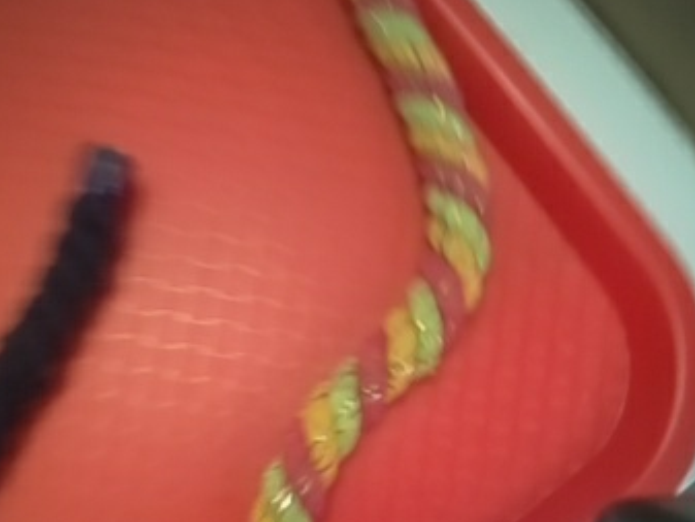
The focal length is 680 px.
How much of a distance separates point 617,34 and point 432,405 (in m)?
0.137

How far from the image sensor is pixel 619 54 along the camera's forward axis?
23.1cm

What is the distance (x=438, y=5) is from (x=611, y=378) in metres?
0.119

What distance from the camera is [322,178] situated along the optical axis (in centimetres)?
20.6

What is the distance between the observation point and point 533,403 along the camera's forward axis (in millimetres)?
191

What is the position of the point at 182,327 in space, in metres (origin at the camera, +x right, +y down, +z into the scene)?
(-0.046, 0.018, 0.190)

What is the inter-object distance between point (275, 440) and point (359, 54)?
119 mm

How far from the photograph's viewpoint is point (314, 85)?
0.213 metres

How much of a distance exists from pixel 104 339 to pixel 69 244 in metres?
0.027

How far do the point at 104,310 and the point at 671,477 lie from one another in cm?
16.0

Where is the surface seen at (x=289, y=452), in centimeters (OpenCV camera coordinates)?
(-1.5, 5.1, 17.8)

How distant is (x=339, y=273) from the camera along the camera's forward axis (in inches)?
7.80

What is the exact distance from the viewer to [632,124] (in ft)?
0.734

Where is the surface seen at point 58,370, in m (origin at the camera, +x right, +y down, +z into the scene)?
(-0.079, 0.029, 0.182)

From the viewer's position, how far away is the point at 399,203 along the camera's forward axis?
20.5 centimetres

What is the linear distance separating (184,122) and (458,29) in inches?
3.30

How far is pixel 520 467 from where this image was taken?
7.32 inches

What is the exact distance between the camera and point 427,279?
0.634 ft
